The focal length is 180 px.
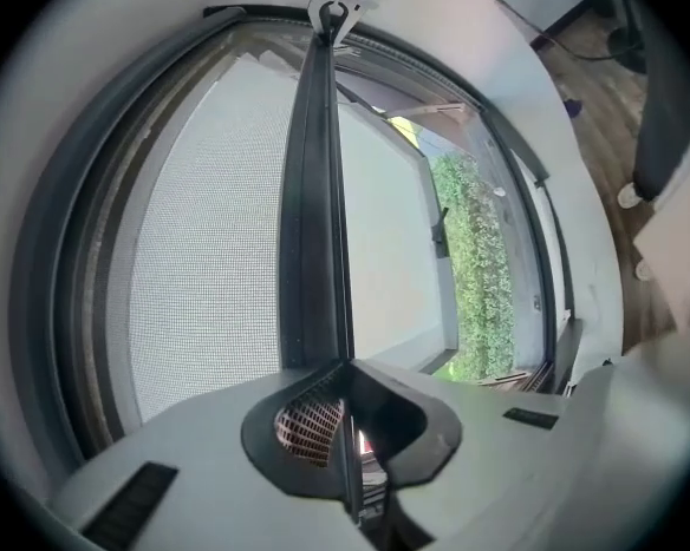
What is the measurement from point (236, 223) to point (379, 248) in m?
0.295

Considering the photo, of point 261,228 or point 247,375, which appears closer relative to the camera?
point 247,375

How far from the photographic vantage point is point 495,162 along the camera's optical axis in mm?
402

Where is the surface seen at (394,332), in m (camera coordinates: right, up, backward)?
(0.112, -0.130, -0.390)

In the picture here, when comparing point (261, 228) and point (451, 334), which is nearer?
point (261, 228)

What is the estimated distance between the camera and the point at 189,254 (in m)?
0.182

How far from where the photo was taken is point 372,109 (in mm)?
443

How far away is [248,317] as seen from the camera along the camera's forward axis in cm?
21.4

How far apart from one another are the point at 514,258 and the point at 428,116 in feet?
1.924

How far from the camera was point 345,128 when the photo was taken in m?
0.400

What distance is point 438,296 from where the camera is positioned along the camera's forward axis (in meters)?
0.564

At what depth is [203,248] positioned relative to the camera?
0.194 m

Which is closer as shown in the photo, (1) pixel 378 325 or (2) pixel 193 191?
(2) pixel 193 191

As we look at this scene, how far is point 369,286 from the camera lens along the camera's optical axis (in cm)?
36.2

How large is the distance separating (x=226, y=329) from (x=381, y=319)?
0.936ft

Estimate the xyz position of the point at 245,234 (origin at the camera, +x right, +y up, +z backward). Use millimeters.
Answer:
(-139, 57, -226)

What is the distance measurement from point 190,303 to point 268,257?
11.8 cm
